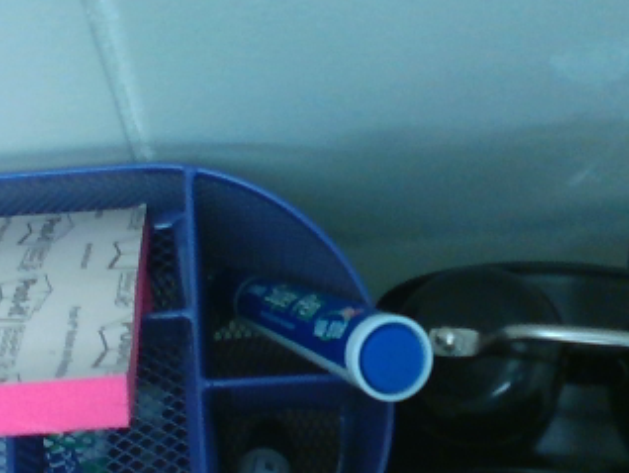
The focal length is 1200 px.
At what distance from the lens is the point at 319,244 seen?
11.55 inches

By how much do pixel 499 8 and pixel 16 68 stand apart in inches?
3.87

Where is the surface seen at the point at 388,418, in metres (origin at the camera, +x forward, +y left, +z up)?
(0.278, -0.017, -0.042)

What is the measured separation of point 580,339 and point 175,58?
4.15 inches

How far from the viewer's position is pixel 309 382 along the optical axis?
28.4cm

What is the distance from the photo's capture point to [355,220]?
37.1cm

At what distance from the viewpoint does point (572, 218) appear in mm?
400

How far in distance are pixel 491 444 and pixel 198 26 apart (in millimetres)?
122

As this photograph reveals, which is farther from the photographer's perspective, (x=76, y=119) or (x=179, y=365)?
(x=179, y=365)

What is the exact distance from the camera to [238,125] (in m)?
0.286

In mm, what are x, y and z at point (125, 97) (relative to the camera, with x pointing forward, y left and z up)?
(261, 41, 30)

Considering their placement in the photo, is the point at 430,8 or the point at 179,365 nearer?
the point at 430,8

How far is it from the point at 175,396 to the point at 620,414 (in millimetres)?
128

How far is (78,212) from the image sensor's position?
0.312 metres

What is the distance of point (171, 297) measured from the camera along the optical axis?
0.323m

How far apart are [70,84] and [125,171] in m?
0.041

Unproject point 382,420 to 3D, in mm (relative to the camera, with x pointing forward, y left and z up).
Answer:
(285, -16, -43)

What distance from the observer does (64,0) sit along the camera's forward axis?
0.218m

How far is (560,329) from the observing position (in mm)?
264

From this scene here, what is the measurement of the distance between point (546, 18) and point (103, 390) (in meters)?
0.119

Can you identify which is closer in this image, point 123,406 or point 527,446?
point 123,406
